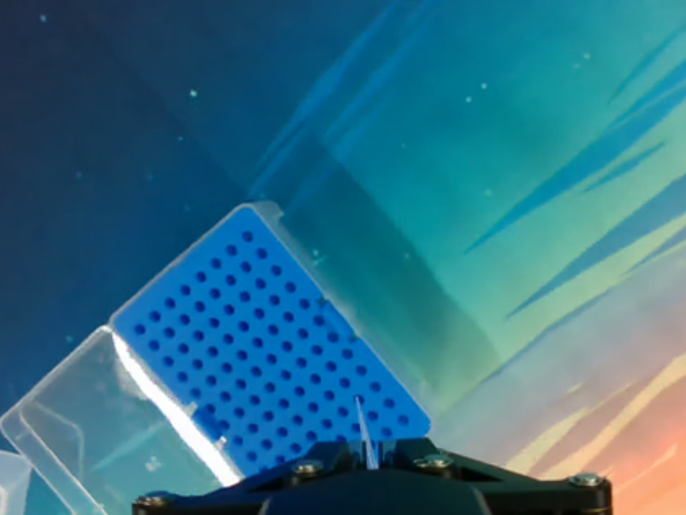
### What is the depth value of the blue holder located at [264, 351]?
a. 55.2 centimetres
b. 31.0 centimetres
b

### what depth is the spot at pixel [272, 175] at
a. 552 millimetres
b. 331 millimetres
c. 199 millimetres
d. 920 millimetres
b

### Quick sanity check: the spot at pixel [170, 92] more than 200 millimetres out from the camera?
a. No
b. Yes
b

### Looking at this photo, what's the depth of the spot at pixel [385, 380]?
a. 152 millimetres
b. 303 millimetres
b

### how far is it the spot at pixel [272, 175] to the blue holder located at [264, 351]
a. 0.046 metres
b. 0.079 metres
b

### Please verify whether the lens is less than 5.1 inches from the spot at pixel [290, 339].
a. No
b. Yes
a

